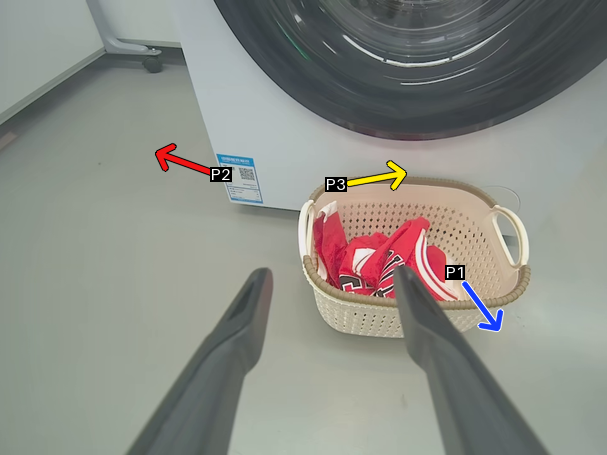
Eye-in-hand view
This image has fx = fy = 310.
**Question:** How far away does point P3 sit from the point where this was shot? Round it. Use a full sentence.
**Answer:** The image puts point P3 at a depth of 51 centimeters.

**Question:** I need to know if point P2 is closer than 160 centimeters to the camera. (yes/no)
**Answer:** yes

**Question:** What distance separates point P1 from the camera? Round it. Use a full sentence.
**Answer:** Point P1 has a depth from the camera of 44 centimeters.

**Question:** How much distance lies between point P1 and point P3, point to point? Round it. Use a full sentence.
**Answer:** The straight-line distance between point P1 and point P3 is 29 centimeters.

